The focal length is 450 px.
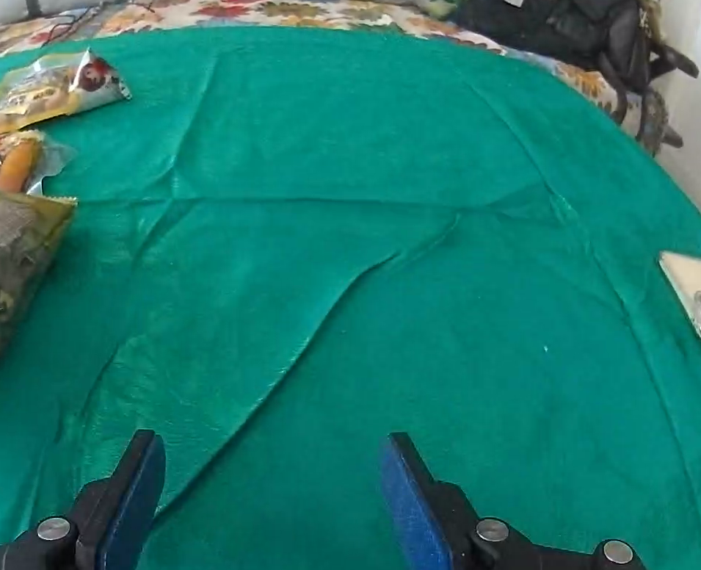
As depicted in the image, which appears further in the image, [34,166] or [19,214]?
[34,166]

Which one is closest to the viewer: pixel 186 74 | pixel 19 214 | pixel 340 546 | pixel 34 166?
pixel 340 546

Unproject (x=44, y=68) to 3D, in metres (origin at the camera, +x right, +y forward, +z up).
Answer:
(-0.265, 0.309, 0.208)

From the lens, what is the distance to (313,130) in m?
0.285

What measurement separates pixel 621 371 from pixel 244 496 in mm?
172

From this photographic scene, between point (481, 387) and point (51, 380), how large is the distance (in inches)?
6.31

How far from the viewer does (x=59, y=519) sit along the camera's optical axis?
0.063m

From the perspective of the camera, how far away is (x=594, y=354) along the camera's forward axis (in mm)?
186

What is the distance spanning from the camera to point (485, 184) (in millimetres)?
269

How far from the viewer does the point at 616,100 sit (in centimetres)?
89.6

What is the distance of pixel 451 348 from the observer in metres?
0.175

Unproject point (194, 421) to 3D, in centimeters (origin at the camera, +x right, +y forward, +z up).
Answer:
(-5.0, 13.6, -4.4)

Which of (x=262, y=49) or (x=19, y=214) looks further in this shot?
(x=262, y=49)

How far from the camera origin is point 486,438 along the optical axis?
0.489 feet

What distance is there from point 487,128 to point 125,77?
0.308 metres

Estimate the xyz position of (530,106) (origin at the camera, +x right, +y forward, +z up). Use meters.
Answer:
(0.184, 0.401, 0.176)

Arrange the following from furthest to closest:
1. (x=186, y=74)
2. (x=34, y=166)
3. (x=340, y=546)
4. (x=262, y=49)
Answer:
(x=262, y=49) > (x=186, y=74) > (x=34, y=166) > (x=340, y=546)

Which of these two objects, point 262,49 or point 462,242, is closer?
point 462,242

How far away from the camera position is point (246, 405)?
0.473 feet

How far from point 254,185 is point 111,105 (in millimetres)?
167

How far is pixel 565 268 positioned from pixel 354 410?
0.147 meters

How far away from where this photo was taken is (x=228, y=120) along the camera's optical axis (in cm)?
28.3

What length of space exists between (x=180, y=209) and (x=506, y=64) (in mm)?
486
